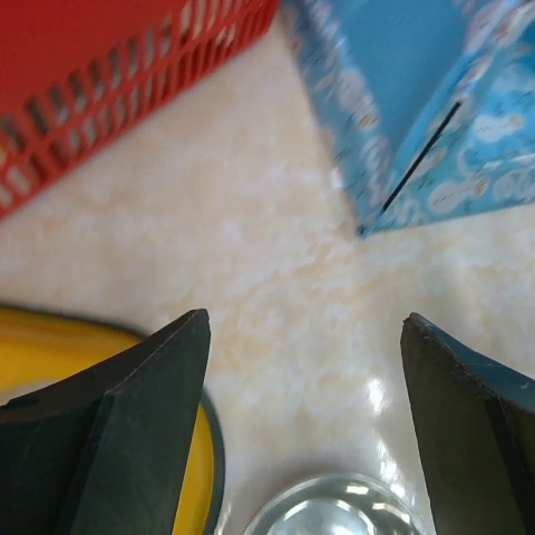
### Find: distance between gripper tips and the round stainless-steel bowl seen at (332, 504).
0.222 meters, roughly.

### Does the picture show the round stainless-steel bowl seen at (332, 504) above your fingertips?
No.

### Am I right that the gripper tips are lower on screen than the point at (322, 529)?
No.

